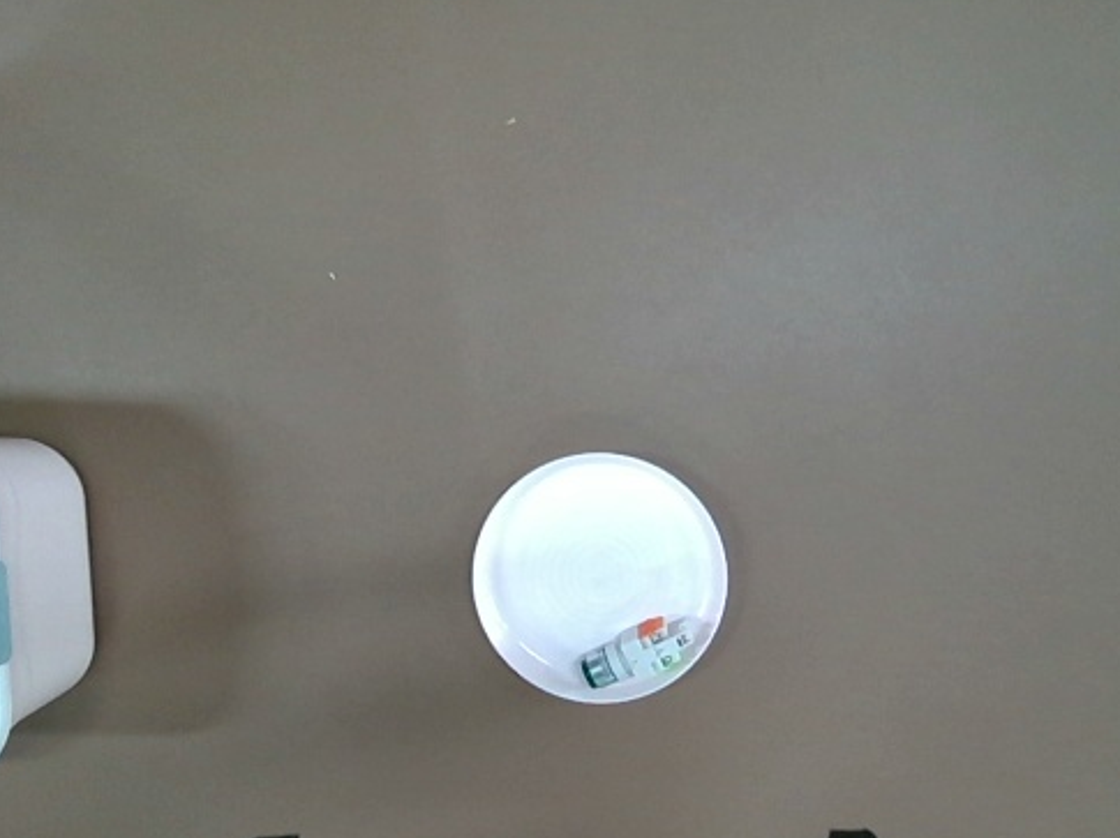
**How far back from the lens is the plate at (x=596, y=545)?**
roughly 65.9 centimeters

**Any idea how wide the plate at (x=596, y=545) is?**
roughly 18.4 centimeters

